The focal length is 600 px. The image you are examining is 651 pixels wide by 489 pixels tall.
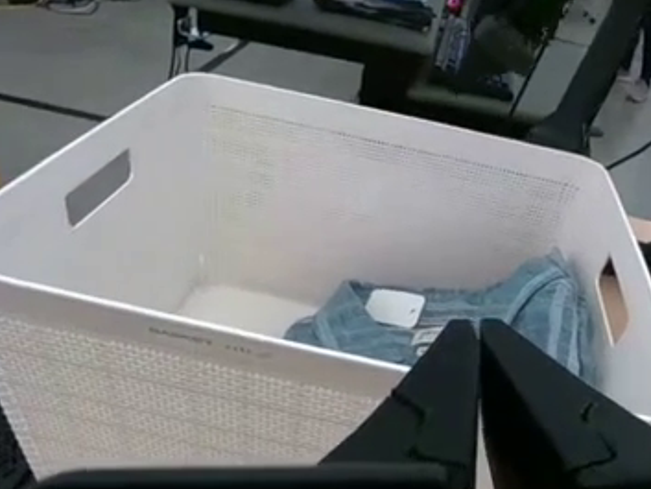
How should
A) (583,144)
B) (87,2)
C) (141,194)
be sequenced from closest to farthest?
(141,194) → (583,144) → (87,2)

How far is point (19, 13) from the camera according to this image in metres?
4.094

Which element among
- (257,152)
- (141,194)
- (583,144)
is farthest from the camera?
(583,144)

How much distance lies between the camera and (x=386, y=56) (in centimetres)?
101.8

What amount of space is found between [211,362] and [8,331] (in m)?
0.101

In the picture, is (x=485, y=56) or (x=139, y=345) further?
(x=485, y=56)

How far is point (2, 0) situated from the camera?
424.7 centimetres

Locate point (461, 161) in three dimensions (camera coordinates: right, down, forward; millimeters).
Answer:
(120, -73, 513)

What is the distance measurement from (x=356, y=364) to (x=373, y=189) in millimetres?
298

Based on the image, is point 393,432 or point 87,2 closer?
point 393,432

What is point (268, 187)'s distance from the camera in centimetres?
56.6

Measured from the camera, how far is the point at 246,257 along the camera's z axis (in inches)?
23.91

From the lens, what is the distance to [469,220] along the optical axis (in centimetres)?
53.5

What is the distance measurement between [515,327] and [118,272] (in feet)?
0.975

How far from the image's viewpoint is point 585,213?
18.65 inches

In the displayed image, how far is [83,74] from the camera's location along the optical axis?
340.2 cm

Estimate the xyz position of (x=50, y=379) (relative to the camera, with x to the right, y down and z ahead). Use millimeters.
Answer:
(-137, 68, 327)

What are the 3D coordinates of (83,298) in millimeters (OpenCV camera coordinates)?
(-105, 24, 283)

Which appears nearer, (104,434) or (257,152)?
(104,434)

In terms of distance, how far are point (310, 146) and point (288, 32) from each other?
1.945ft

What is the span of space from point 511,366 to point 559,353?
13.06 inches

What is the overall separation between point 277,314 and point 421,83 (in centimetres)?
60.6

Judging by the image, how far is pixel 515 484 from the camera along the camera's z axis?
7.9cm
